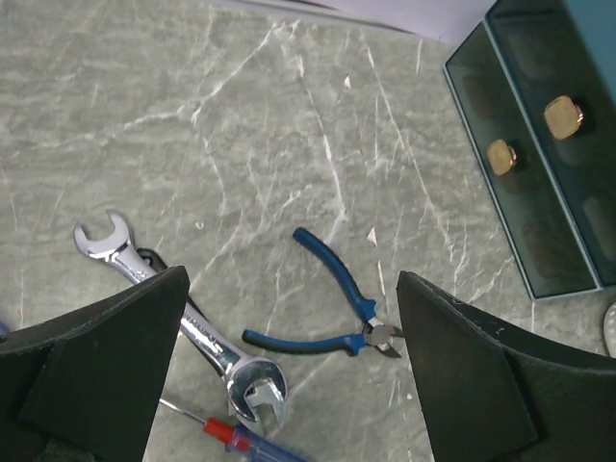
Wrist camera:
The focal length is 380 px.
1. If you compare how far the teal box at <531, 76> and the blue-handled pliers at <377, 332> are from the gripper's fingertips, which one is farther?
The teal box
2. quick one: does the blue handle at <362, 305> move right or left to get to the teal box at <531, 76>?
Right
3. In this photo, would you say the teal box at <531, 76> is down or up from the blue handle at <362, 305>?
Up
